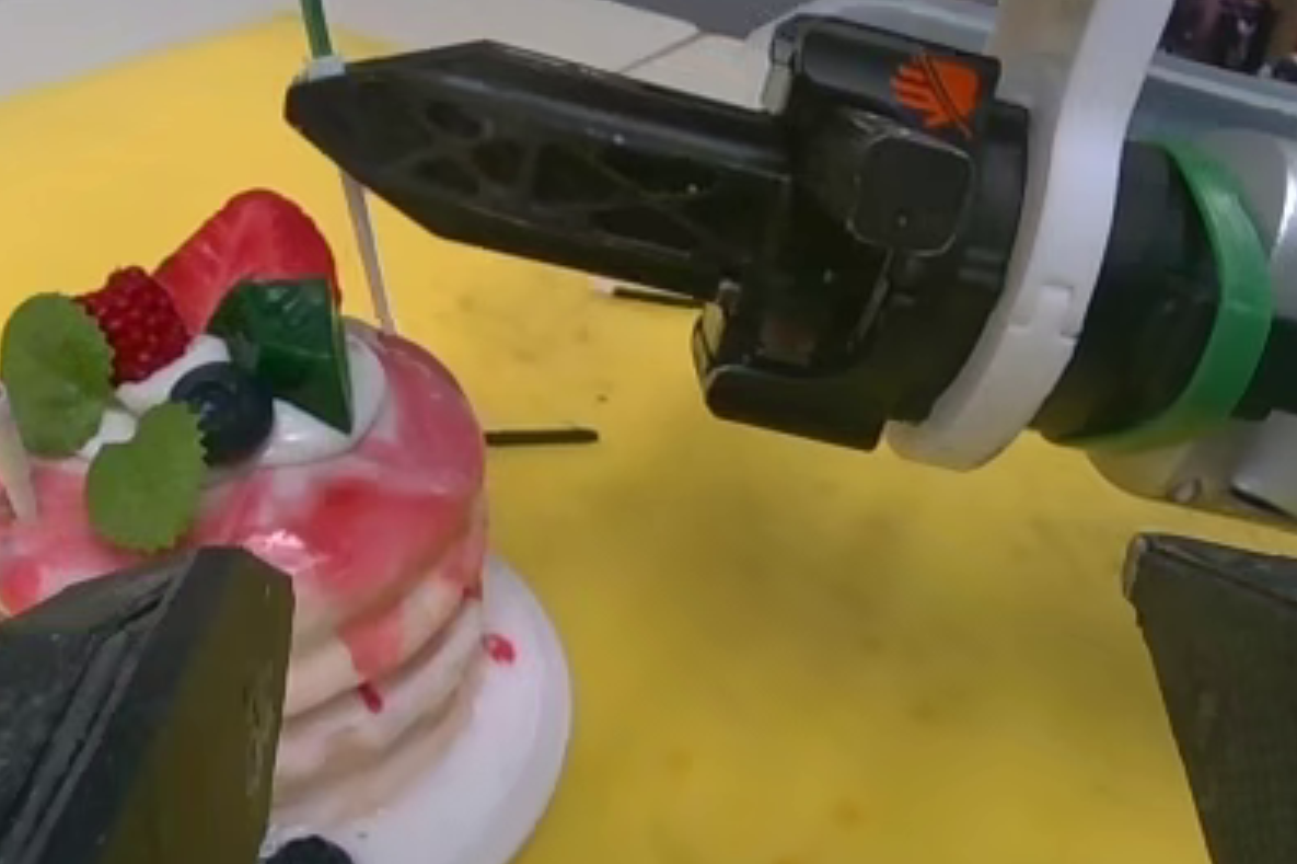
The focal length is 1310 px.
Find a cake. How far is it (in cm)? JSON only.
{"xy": [198, 402], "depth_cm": 18.2}
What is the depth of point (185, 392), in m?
0.18
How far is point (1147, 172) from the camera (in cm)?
18.8
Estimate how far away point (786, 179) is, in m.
0.19
